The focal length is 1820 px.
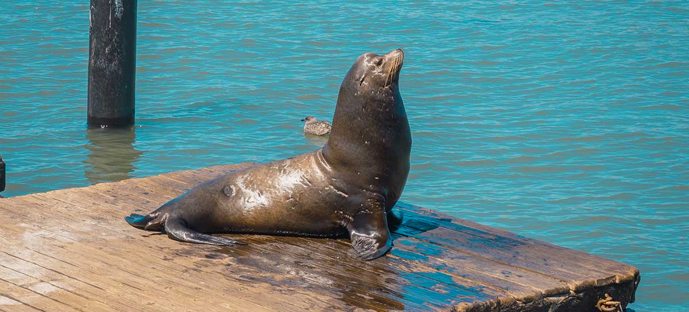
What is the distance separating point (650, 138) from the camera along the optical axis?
75.6ft

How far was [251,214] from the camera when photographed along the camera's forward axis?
10.9 m

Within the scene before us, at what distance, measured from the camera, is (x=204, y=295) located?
8.91 m

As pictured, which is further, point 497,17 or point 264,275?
point 497,17

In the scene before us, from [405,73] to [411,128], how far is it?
6.02 m

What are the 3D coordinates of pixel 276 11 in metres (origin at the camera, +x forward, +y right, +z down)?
(39.91, -1.49, -3.18)

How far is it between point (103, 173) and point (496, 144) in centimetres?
530

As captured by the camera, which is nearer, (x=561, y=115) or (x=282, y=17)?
(x=561, y=115)

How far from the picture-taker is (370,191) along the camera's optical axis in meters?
10.7

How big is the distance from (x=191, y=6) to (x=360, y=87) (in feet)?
97.8

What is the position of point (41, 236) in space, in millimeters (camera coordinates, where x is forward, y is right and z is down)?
(10633, -1776, 471)

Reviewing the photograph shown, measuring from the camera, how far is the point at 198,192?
36.7ft

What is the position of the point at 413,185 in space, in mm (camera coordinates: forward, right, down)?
(19078, 727, 314)

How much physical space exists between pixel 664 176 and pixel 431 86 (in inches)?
327

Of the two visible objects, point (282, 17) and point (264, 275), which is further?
point (282, 17)

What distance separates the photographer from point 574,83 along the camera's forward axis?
2864 centimetres

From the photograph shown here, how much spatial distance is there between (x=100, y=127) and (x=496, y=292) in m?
13.2

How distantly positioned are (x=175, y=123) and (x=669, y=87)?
26.9ft

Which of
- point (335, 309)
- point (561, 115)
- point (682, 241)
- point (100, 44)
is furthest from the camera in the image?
point (561, 115)

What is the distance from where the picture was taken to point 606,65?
30.6 m

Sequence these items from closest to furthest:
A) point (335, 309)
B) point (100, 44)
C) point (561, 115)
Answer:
point (335, 309), point (100, 44), point (561, 115)

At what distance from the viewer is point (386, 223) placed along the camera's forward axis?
35.2 ft

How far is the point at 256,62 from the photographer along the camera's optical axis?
31406 mm
